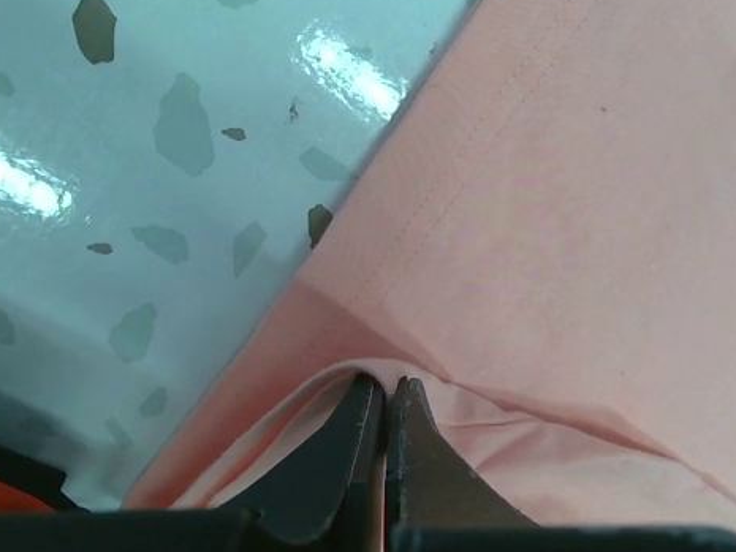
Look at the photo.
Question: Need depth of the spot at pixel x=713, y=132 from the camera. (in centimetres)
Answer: 17.5 centimetres

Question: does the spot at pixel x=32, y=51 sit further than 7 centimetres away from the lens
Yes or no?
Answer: yes

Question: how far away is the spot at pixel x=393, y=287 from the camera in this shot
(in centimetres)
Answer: 17.1 centimetres

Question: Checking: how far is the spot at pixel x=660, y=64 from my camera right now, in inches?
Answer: 6.4 inches

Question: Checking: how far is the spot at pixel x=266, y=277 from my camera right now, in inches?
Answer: 6.4 inches

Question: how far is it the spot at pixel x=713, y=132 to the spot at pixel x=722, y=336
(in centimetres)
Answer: 7.4 centimetres

